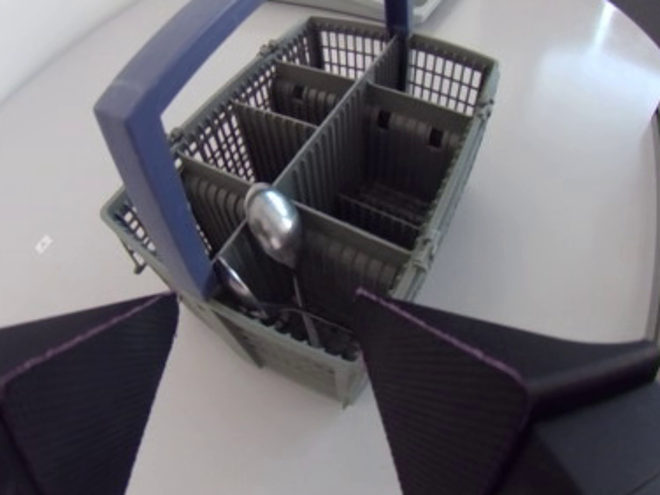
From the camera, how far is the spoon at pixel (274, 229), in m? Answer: Roughly 0.176 m from the viewpoint.
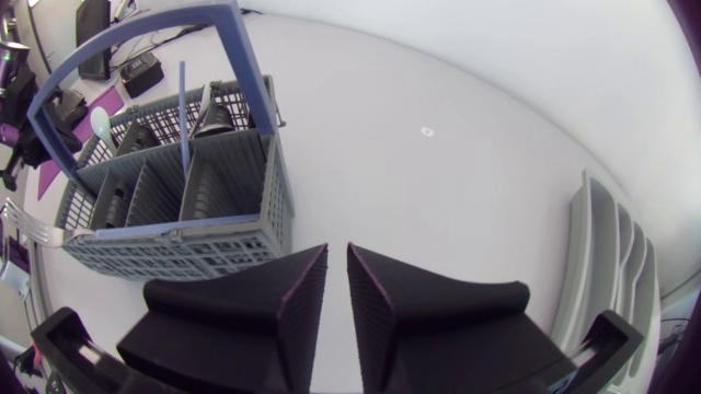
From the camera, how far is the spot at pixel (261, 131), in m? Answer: Roughly 0.162 m from the viewpoint.
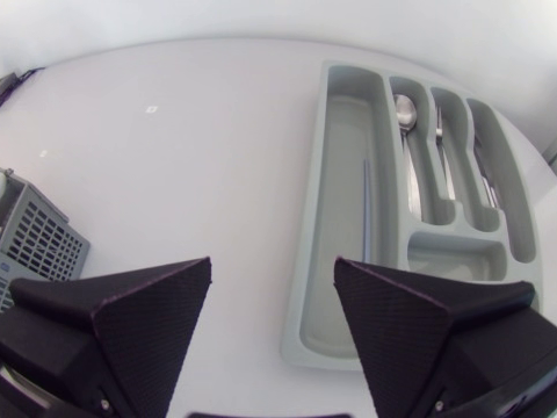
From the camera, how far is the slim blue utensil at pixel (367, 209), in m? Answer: Roughly 0.267 m from the viewpoint.
